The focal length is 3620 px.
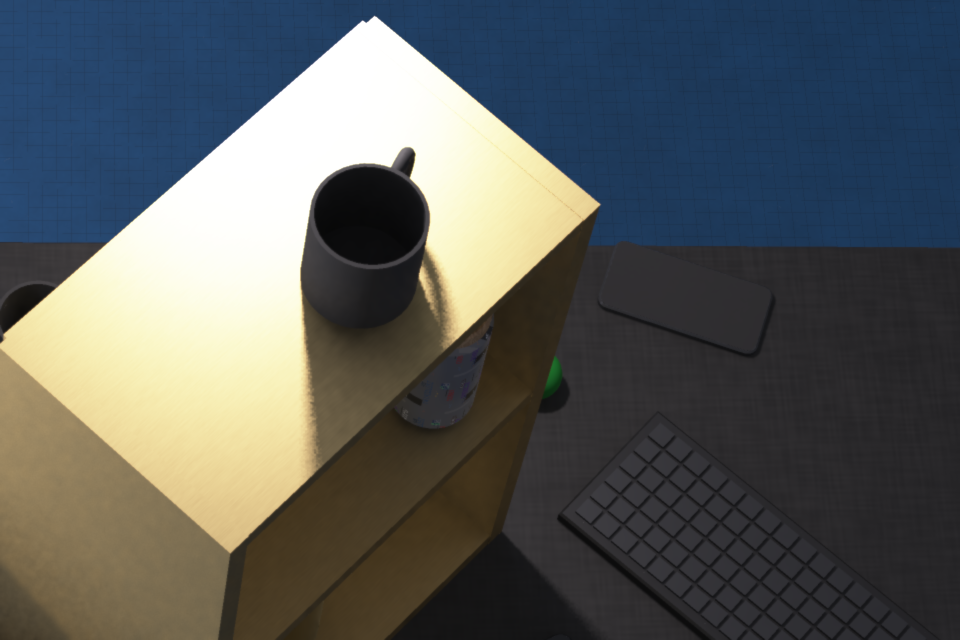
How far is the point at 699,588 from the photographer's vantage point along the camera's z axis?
2.944m

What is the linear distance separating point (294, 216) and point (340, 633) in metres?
0.539

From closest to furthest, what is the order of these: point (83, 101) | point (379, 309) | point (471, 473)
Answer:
1. point (379, 309)
2. point (471, 473)
3. point (83, 101)

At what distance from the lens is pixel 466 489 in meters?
2.912

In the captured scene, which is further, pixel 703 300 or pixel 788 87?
pixel 788 87

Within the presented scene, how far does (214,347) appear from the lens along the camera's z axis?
2398 millimetres

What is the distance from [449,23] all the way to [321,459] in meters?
1.950

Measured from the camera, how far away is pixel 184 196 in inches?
96.36

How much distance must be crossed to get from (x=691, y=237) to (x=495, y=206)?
67.51 inches

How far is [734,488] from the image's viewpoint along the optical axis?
2.986 m

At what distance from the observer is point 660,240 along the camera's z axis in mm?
4165

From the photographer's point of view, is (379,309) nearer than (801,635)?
Yes

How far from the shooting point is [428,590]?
114.62 inches

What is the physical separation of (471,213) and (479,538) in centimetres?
53.2

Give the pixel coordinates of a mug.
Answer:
(365, 243)

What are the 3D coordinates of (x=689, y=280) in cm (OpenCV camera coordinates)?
(17.8, -3.4, 308.3)

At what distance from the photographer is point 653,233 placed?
416.8 cm

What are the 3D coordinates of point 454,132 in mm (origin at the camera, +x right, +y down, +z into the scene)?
(-18, -129, 2496)
